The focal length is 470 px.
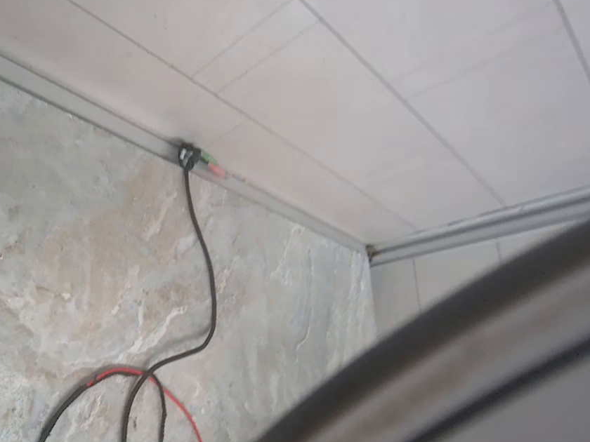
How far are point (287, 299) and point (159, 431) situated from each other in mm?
279

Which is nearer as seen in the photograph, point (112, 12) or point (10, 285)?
point (10, 285)

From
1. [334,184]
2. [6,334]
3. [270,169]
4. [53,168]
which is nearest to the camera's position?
[6,334]

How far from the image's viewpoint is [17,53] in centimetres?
39.9

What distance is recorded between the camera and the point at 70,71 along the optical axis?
0.44m

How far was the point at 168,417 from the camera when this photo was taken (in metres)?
0.43

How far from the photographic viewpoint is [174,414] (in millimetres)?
439

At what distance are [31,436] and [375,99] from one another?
1.527 ft

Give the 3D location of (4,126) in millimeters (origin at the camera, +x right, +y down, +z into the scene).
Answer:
(-244, -80, 360)

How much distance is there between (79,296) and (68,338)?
3.8 centimetres

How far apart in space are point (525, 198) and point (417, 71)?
37.5cm

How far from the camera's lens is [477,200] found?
831 millimetres

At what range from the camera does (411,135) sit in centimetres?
64.8

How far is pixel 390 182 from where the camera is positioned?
75.2 centimetres

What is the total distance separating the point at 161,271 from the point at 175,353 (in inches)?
3.20

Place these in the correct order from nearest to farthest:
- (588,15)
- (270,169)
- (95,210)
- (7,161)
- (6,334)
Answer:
(6,334), (7,161), (95,210), (588,15), (270,169)

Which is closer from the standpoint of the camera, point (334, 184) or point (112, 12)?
point (112, 12)

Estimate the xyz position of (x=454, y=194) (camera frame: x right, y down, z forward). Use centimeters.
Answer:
(21.1, -2.9, 80.4)

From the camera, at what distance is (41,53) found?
41.1cm

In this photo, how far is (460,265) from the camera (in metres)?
0.90

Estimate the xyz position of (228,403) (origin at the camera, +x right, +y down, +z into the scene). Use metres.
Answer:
(-0.071, 0.188, 0.509)

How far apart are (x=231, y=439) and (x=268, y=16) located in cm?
39.2

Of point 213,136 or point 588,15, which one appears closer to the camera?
point 588,15
